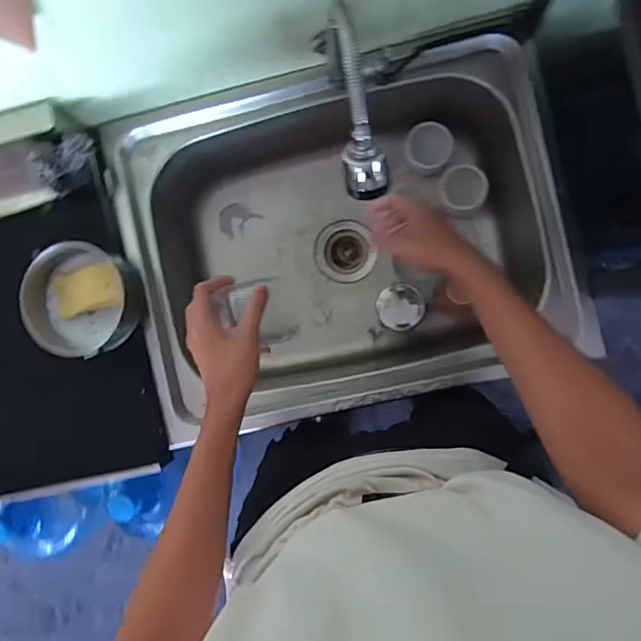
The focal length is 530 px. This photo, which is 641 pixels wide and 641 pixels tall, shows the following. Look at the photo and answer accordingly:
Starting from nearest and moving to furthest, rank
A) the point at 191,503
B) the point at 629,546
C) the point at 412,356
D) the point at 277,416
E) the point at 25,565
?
the point at 629,546
the point at 191,503
the point at 277,416
the point at 412,356
the point at 25,565

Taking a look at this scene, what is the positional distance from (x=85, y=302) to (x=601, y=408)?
0.656 meters

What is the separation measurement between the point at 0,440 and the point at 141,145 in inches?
19.02

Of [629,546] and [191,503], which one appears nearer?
[629,546]

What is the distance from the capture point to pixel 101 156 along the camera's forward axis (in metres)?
0.777

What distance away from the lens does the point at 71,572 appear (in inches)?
61.99

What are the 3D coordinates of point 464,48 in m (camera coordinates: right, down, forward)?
(0.204, -0.385, 0.746)

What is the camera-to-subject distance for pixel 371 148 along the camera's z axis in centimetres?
50.8

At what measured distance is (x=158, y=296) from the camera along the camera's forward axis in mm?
784

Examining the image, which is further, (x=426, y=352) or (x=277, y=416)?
(x=426, y=352)

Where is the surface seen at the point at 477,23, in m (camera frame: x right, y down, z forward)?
(0.214, -0.406, 0.719)

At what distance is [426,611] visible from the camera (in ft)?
0.930

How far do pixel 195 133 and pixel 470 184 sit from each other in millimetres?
441

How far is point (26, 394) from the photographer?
776mm

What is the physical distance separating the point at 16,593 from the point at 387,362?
4.967 feet

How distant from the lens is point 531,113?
73.4 centimetres

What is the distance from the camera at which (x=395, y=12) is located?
64.5cm

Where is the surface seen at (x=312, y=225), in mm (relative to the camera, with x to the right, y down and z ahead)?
(-14, -175, 973)

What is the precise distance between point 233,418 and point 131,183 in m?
0.436

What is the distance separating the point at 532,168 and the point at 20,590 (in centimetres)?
185.6

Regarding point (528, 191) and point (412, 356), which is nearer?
point (528, 191)

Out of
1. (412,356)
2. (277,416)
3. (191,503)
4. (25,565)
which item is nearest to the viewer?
(191,503)

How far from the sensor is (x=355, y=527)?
1.302 ft
